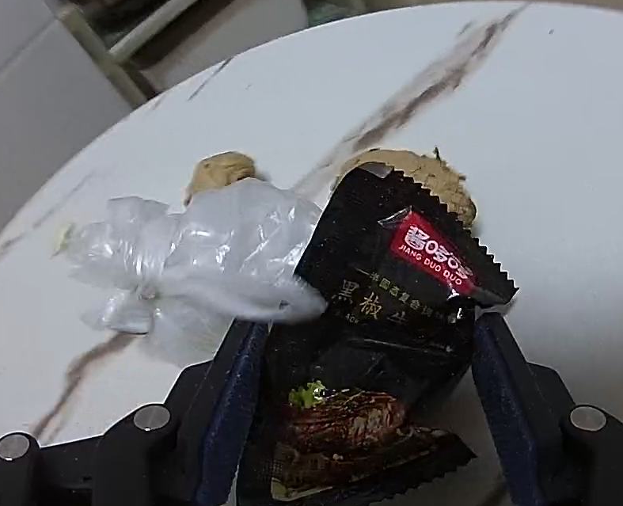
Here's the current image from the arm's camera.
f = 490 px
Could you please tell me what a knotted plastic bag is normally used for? Holding or carrying items
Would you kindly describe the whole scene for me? A gripper with dark jaws is positioned around a black packet with a red label and a picture of meat on it. Beside the packet is a knotted, translucent plastic bag, and two tan, lumpy items sit behind them. Everything rests on a white tabletop with brown marble-like veins.
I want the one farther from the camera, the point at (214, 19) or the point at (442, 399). The point at (214, 19)
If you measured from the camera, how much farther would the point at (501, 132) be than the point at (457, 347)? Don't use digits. Thirty-seven millimetres
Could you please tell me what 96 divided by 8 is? 96 divided by 8 is 12.
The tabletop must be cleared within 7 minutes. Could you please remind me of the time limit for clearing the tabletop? 7 minutes
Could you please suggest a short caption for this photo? Gripper at a black food packet
